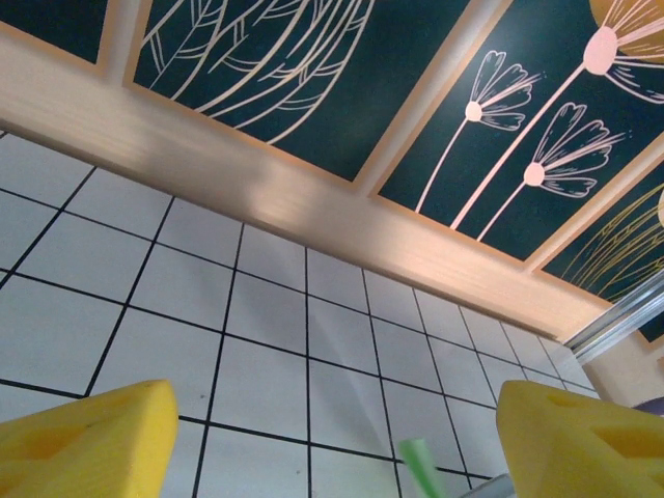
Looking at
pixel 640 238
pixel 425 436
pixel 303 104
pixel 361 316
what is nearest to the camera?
pixel 425 436

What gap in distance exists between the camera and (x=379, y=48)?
0.48 m

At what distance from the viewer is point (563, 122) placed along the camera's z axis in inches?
21.95

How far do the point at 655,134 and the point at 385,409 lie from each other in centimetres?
54.0

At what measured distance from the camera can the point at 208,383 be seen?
38.4cm

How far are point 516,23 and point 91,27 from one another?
1.579 feet

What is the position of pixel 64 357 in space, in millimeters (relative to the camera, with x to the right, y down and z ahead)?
(-220, 88, 338)

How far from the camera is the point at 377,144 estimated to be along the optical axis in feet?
1.83

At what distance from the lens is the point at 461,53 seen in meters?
0.49

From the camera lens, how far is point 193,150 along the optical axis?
1.783 feet

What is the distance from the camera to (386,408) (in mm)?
471

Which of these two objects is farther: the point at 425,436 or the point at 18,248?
the point at 425,436

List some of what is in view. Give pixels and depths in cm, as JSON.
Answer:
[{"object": "back rail", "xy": [312, 176], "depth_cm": 58.0}]

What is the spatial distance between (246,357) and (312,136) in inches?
11.61

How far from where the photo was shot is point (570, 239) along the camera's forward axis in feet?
2.26

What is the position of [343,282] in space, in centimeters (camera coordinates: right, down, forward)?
(2.0, 4.6, 60.5)

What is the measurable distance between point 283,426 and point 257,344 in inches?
3.64

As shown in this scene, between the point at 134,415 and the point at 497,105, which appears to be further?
the point at 497,105
